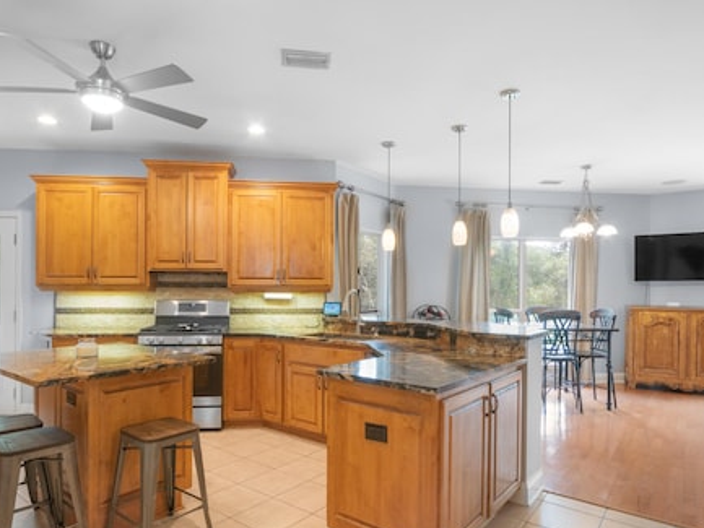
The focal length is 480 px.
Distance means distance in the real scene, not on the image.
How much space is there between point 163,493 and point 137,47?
2644 millimetres

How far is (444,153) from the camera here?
17.1 feet

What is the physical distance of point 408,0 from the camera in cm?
248

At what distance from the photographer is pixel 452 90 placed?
356cm

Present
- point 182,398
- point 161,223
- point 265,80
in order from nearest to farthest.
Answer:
point 182,398, point 265,80, point 161,223

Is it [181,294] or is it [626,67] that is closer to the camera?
[626,67]

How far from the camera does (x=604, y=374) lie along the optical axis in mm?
6779

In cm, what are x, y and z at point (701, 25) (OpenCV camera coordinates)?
(190, -129, 264)

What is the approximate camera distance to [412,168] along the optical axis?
589 centimetres

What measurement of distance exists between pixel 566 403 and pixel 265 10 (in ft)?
16.5

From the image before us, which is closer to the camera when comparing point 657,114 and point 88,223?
point 657,114

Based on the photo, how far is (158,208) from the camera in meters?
4.77

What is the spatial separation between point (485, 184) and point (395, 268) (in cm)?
176

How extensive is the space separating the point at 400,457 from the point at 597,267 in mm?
5827

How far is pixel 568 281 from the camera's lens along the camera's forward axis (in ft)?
23.0

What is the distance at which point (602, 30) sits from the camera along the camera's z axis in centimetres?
270

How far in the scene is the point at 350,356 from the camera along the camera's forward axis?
155 inches

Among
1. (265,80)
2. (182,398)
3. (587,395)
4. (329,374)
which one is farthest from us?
(587,395)

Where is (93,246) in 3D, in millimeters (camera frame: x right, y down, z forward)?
(-2523, -163, 4769)

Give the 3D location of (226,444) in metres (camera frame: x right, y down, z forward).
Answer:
(-1.07, 1.55, 4.03)

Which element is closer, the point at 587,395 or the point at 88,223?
the point at 88,223

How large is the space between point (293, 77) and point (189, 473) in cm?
268

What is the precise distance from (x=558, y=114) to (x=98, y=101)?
3.34m
